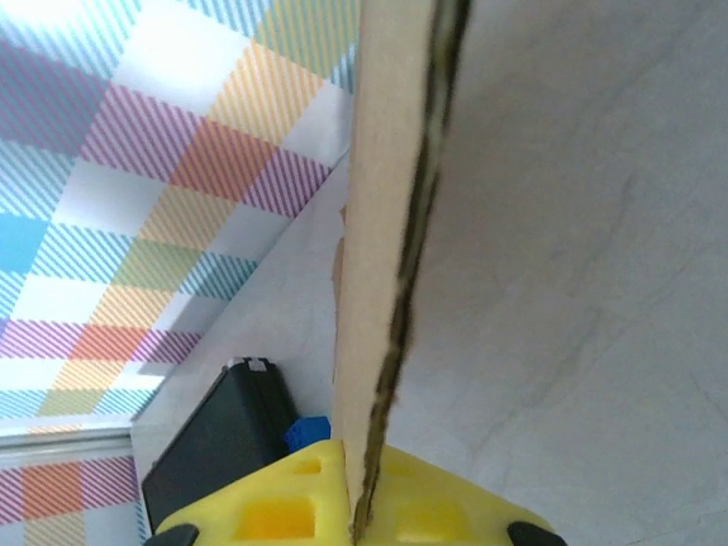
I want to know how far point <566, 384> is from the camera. 368 mm
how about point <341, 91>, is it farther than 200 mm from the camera Yes
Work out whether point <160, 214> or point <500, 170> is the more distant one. Point <160, 214>
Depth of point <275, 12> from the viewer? 419 mm
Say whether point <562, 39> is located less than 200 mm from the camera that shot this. No
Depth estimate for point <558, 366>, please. 374 mm
